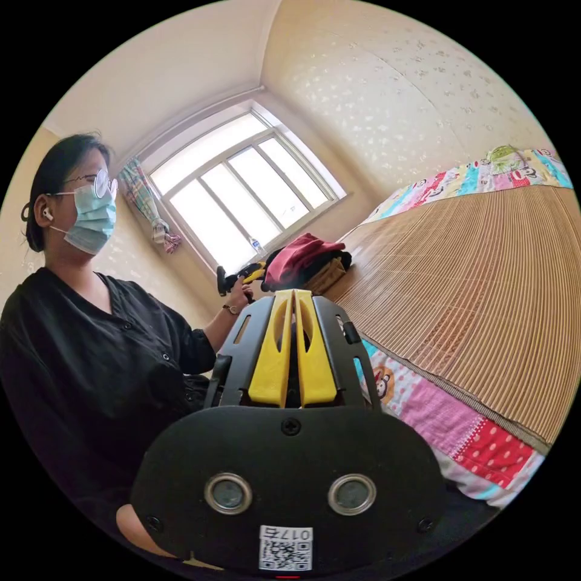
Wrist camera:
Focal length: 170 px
What is the depth value of point (164, 175)? No need to be exact.
1651 millimeters.
How far off is point (425, 246) from whoever took this picture? No need to be exact.
455 millimeters.
i need the depth for point (371, 153)
No need to be exact.
1351 millimeters.
Please tell me the depth of point (408, 198) as seen from the camera. No need to be exact.
1011 millimeters.
I'd like to know which is nearer the camera: point (232, 368) or point (324, 289).
Point (232, 368).
Could you work out the distance between point (164, 175) and point (371, 153)? No need to be exact.
2736 millimeters.
what depth is point (402, 201) at
No need to be exact.
1077 millimeters.
